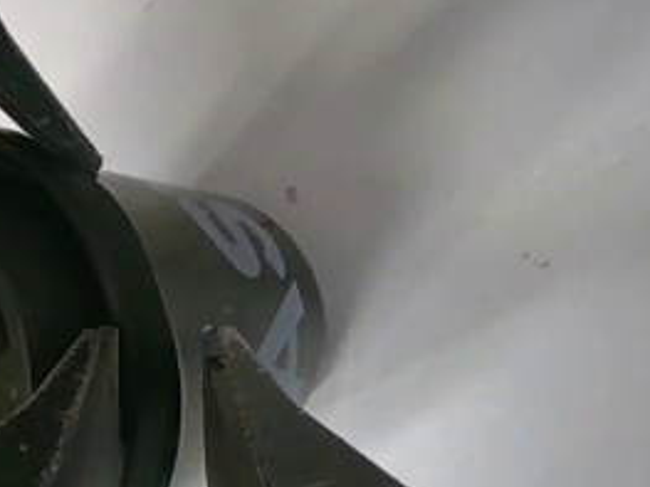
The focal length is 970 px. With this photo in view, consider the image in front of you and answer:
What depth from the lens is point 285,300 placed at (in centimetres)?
21.9

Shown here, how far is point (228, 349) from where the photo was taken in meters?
0.131

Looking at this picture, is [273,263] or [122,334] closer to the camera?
[122,334]

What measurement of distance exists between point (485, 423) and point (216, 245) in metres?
0.076

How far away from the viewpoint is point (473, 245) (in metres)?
0.225

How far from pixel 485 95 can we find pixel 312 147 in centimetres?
4.3

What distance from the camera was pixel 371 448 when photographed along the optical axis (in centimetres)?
23.9

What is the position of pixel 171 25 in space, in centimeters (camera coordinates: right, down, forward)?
(-4.1, -5.7, 25.2)

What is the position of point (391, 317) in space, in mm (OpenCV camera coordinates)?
(15, 17, 234)

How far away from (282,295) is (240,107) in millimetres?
55

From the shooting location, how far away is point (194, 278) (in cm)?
18.1

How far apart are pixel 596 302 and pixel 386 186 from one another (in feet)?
0.172

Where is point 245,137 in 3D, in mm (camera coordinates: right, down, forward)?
(-21, -27, 246)

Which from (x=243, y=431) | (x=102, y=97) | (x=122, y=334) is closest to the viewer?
(x=243, y=431)

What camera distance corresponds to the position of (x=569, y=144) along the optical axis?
0.214 m

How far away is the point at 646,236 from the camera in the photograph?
210 mm

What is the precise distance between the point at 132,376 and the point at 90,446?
5.3cm

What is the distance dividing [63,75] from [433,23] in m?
0.108

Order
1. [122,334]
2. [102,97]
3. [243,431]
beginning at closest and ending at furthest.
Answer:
[243,431] → [122,334] → [102,97]

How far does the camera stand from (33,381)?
14.2 cm

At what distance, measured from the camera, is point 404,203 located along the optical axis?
23.0 cm

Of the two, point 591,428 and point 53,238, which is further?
point 591,428

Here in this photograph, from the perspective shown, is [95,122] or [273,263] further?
[95,122]
